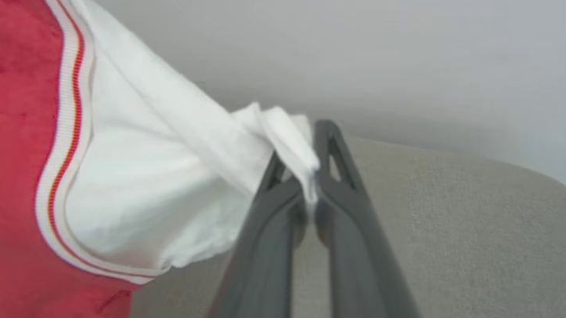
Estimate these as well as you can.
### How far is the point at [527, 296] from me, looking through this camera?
38.4 cm

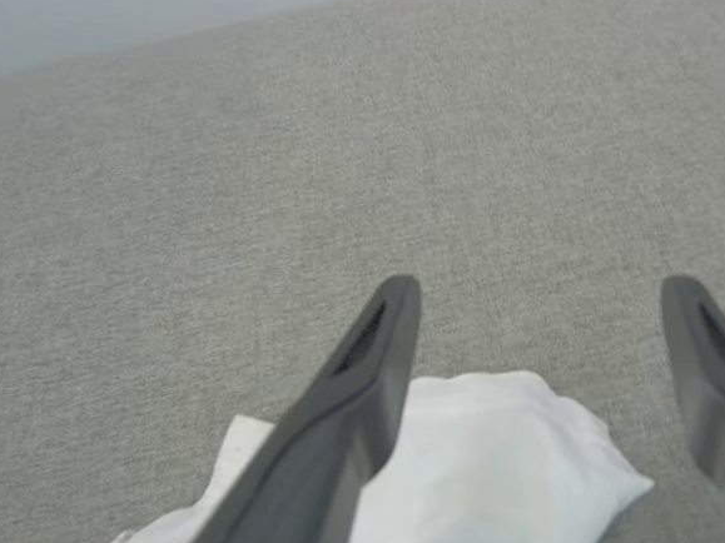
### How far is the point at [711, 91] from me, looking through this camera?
23.7 cm

